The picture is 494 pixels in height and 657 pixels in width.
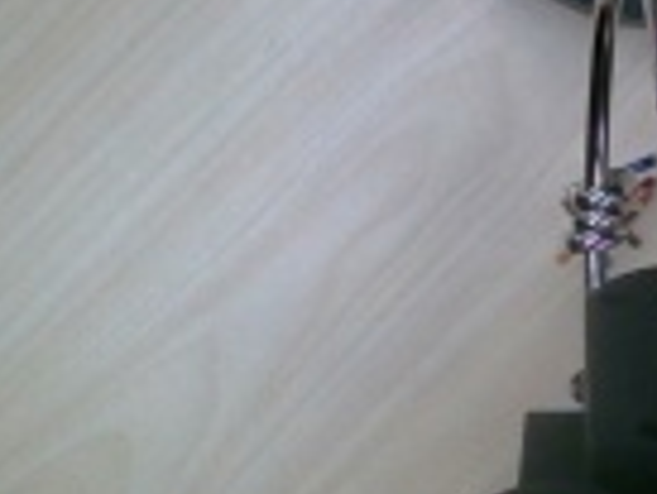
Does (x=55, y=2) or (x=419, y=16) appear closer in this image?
(x=419, y=16)

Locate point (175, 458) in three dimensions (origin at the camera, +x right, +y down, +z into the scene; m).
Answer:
(-0.046, 0.067, 0.345)

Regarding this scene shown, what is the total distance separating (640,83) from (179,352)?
16.3 cm

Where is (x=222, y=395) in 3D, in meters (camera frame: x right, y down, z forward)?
(-0.031, 0.047, 0.339)

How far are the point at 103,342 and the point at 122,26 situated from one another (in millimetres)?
96

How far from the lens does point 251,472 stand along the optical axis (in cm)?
34.0

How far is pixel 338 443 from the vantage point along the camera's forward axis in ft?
1.091

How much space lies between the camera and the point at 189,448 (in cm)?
34.4

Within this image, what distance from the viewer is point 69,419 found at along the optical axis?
0.351 metres

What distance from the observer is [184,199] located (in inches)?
13.15

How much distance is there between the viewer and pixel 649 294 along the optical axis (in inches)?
4.62

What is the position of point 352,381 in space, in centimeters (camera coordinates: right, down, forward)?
(0.8, 4.2, 32.9)

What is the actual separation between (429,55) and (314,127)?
41mm

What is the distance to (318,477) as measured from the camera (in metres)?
0.335

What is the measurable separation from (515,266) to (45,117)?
14.7 cm

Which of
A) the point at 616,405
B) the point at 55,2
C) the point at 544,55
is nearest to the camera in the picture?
the point at 616,405

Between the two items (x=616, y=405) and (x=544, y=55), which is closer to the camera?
(x=616, y=405)

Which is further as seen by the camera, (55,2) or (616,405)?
(55,2)

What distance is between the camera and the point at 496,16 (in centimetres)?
30.6

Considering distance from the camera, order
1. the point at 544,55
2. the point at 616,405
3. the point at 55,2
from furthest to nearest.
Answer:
the point at 55,2 → the point at 544,55 → the point at 616,405

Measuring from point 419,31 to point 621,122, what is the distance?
0.214 feet

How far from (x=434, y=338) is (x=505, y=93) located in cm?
7.8

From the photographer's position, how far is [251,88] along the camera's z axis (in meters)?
0.325
